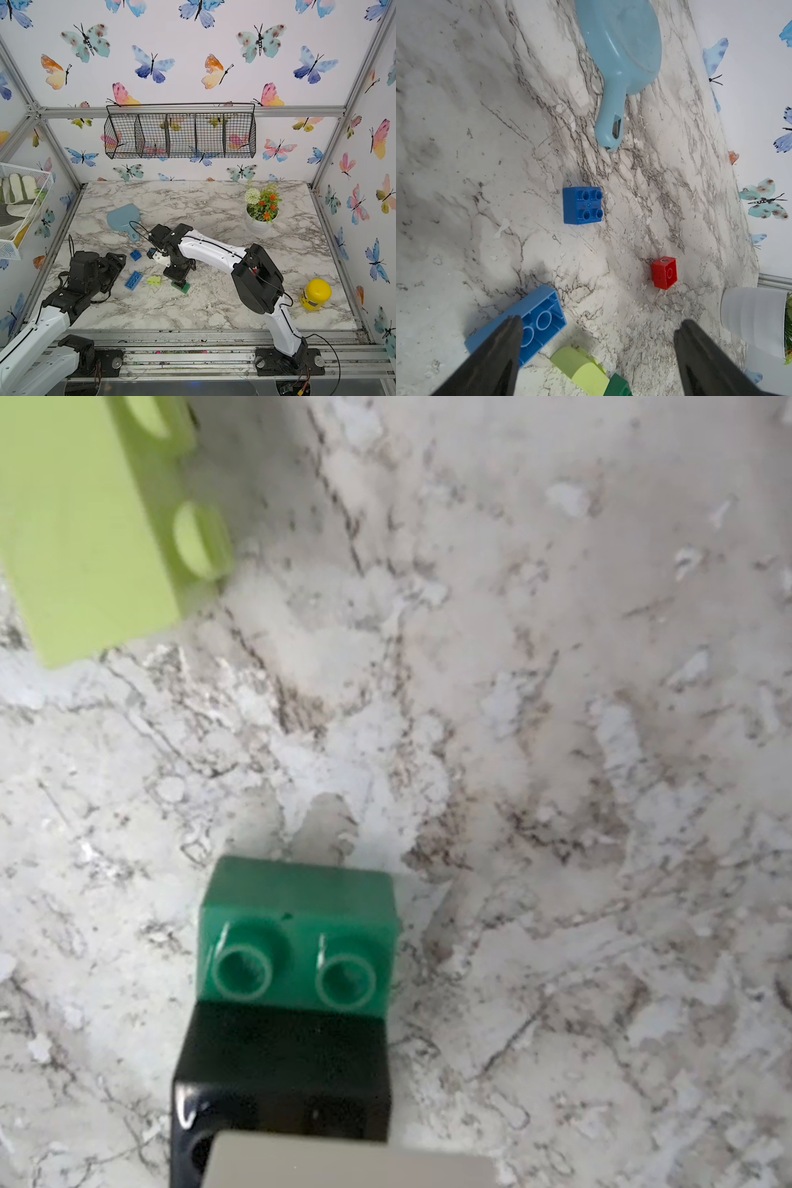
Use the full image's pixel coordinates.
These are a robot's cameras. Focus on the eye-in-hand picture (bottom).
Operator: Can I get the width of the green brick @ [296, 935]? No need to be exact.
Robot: 3 cm
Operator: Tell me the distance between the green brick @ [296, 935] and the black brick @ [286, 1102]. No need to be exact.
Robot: Roughly 2 cm.
